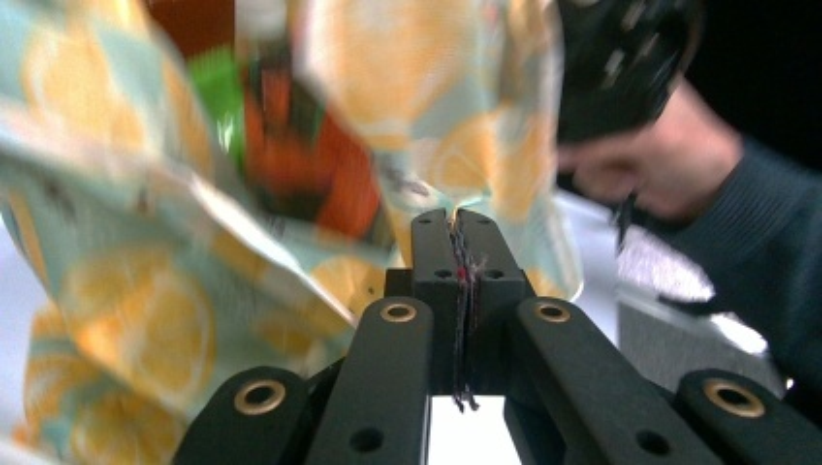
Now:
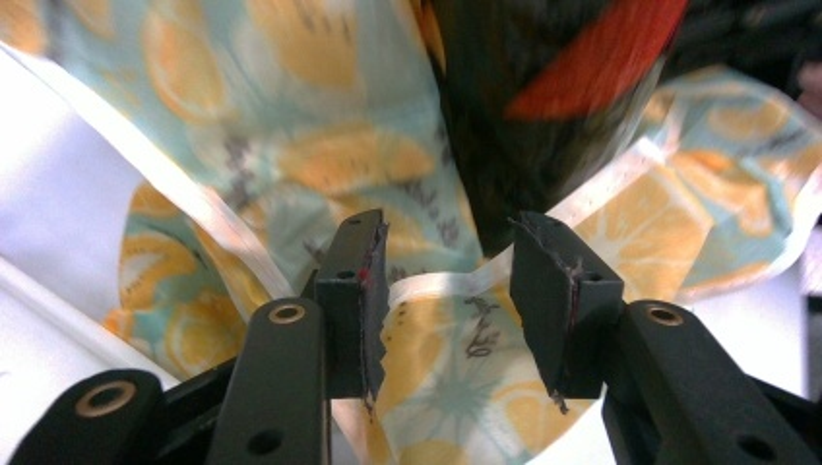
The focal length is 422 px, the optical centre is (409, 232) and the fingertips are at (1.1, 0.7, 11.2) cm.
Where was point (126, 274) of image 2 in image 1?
[33, 388]
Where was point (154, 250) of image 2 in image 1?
[59, 366]
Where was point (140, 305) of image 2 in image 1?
[47, 413]
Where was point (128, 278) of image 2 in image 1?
[35, 391]
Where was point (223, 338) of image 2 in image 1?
[124, 429]
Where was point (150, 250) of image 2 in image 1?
[55, 367]
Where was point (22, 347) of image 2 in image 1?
out of view
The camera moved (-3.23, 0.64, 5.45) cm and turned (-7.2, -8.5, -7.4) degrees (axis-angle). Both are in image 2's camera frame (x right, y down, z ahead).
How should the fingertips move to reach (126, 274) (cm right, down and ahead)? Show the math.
Same point in image 1: (33, 388)
Lens distortion: small, but the shift is too small to rely on once the turn is undone
Depth by eye ≈ 15.2 cm
Right of the camera = (x - centre x) · depth / focal length = (126 - 409) · 15.2 / 422 = -10.2 cm
Down from the camera = (y - centre y) · depth / focal length = (274 - 232) · 15.2 / 422 = 1.5 cm
From the fingertips = (right, down, depth) - fingertips = (-10.2, 1.5, 15.2) - (1.1, 0.7, 11.2) = (-11.3, 0.8, 4.0) cm
Between the fingers? no
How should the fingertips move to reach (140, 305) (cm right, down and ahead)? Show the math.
Same point in image 1: (47, 413)
Lens distortion: small
Without the rotation = (47, 413) rotated by (7.2, 8.5, 7.4) degrees = (140, 301)
Shift in y = 301 - 305 = -4 px, too small to triangulate
Depth by eye ≈ 13.7 cm
Right of the camera = (x - centre x) · depth / focal length = (140 - 409) · 13.7 / 422 = -8.7 cm
Down from the camera = (y - centre y) · depth / focal length = (305 - 232) · 13.7 / 422 = 2.4 cm
From the fingertips = (right, down, depth) - fingertips = (-8.7, 2.4, 13.7) - (1.1, 0.7, 11.2) = (-9.8, 1.7, 2.5) cm
Between the fingers? no
